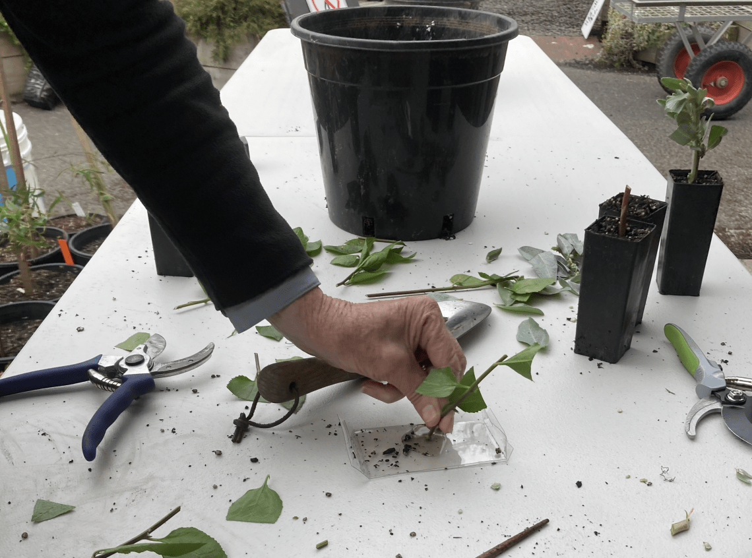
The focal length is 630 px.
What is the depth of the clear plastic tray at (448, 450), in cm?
61.1
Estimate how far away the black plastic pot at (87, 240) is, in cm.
158.9
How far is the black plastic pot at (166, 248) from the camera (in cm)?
88.3
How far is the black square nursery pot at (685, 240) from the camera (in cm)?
79.1
